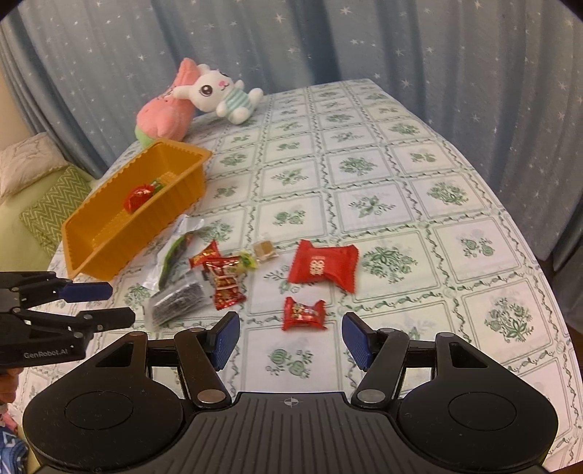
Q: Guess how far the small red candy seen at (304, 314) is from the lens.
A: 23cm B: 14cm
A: A
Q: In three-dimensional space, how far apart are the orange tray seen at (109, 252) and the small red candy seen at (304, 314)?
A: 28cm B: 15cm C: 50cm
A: A
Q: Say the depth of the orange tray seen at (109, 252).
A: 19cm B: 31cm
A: B
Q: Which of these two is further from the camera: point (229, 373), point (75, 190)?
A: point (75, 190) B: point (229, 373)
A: A
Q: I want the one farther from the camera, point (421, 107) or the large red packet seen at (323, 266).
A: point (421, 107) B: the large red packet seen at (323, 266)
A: A
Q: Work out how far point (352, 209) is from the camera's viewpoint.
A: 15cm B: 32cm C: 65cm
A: B
